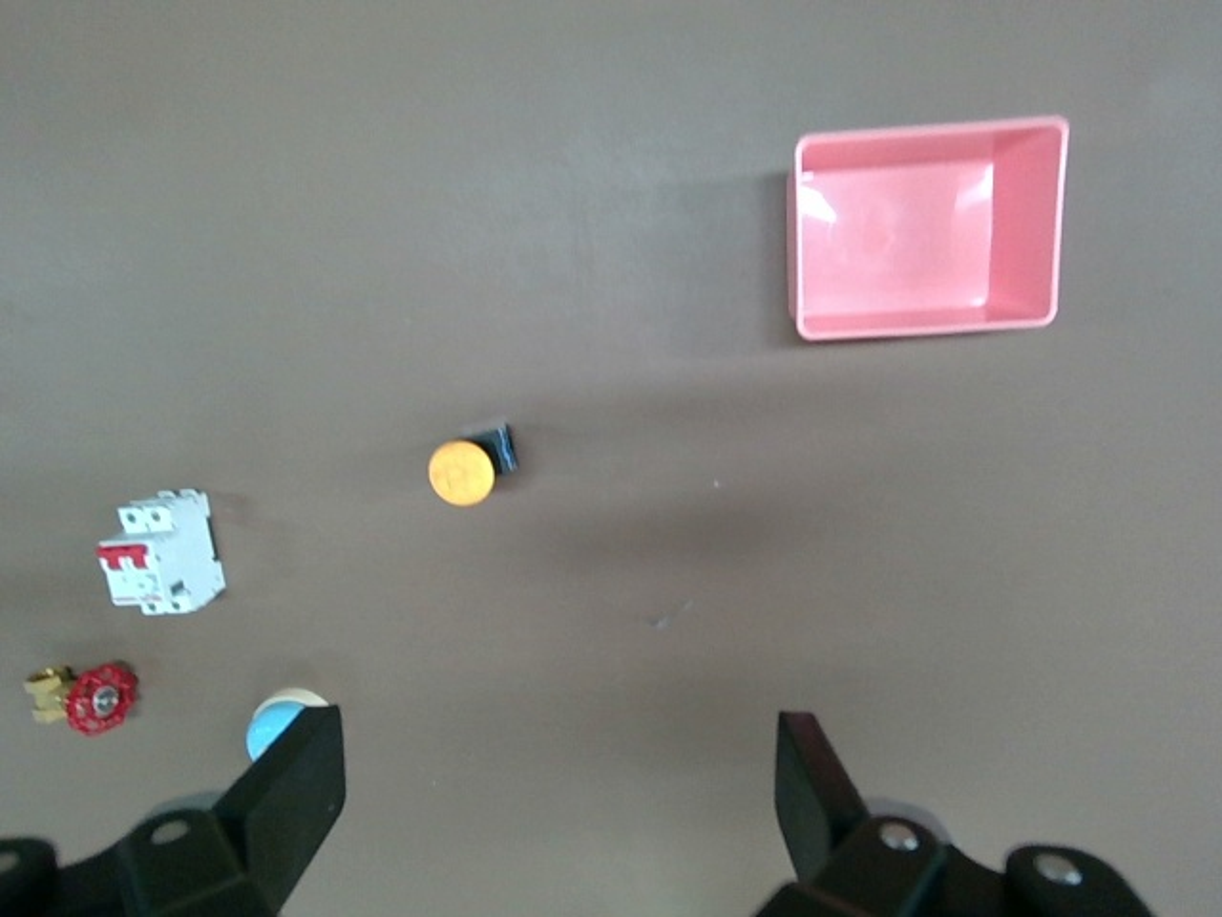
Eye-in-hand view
Cropping away the half of the image without the part of the pink box at pixel (923,228), which half would be kept, right or left? Answer: right
If I pad the canvas so the pink box at pixel (923,228) ends up centred, which side needs no padding, right or left? Answer: left
